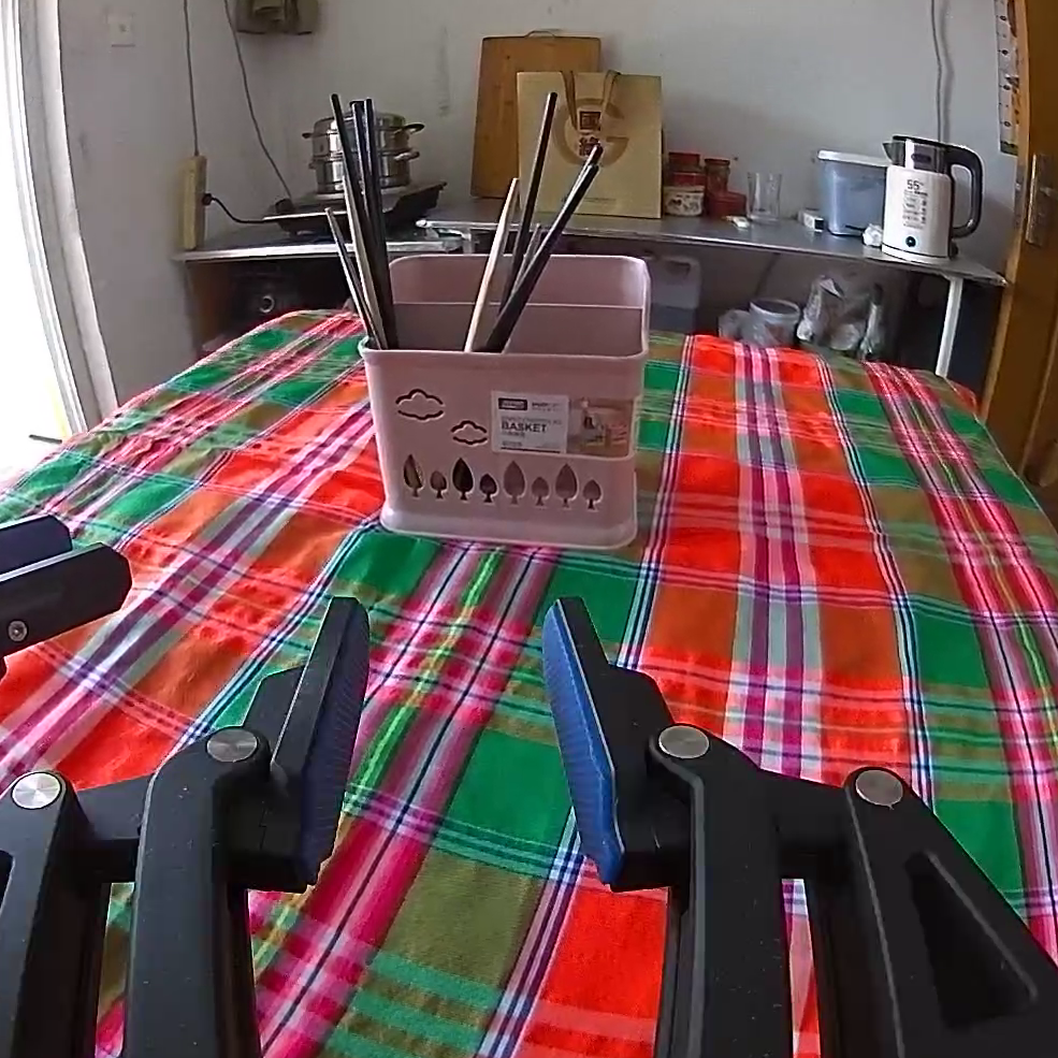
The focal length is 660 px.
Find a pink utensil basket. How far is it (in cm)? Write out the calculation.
Pixel: (494, 446)
Opposite edges: (368, 388), (638, 404)
Span in the image = sqrt((638 - 368)**2 + (404 - 388)**2) = 270 px
Real span ~ 13.9 cm
Depth = focal length * real span / span in the image = 660 * 13.9 / 270 = 34.0 cm
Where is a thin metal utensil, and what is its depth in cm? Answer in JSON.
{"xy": [518, 295], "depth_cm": 29.3}
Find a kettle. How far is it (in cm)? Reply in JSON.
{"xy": [917, 179], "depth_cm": 91.3}
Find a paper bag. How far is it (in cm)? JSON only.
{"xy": [602, 106], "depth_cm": 123.2}
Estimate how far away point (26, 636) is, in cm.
12.6
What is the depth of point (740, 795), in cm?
6.5
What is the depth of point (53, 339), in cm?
132.4
